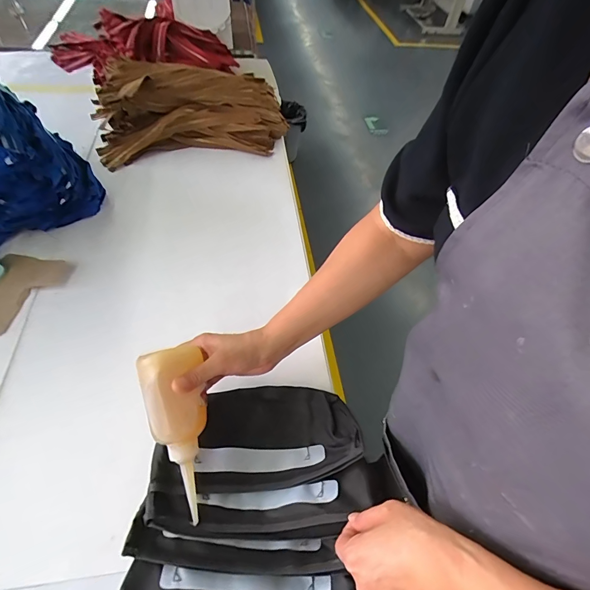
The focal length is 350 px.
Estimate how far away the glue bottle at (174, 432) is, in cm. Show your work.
Edge pixels: (182, 344), (194, 525)
Real size ≈ 19.7 cm
Apparent size = √((194 - 182)² + (525 - 344)²) = 181 px
Distance = focal length × real size / apparent size = 350 × 19.7 / 181 = 38.1 cm
